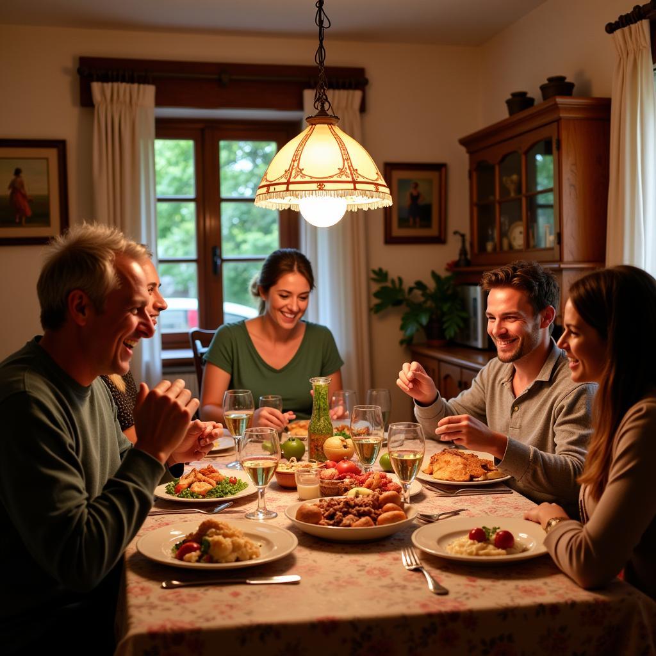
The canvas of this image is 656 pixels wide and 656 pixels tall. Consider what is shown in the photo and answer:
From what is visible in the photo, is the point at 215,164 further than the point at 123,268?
Yes

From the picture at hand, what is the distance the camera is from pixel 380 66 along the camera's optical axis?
4984 mm

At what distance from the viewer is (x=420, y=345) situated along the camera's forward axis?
5008 millimetres

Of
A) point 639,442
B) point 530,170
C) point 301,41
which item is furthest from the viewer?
point 301,41

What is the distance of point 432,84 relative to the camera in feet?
16.8

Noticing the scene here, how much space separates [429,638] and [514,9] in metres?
4.08

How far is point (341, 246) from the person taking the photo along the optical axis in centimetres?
481

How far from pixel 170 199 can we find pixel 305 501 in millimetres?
3609

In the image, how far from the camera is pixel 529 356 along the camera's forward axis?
7.32 feet

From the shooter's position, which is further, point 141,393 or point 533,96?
point 533,96

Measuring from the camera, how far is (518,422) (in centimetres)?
223

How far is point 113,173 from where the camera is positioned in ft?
14.8

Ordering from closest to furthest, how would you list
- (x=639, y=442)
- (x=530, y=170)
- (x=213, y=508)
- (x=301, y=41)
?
(x=639, y=442) < (x=213, y=508) < (x=530, y=170) < (x=301, y=41)

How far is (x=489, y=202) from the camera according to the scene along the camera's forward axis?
4.43 m

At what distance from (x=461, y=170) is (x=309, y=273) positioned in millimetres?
2367

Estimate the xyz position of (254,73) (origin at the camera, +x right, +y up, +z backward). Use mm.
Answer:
(-469, 1610, -4715)

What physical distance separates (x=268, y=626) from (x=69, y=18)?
4.15 m

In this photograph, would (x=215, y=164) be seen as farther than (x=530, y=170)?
Yes

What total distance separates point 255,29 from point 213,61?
0.34 metres

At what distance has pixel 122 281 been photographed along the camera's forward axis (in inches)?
58.3

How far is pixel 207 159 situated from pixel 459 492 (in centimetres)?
370

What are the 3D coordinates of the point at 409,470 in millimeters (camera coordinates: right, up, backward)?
(179, -314, -1641)

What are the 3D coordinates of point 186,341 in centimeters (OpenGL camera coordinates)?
(-96, -9, -507)
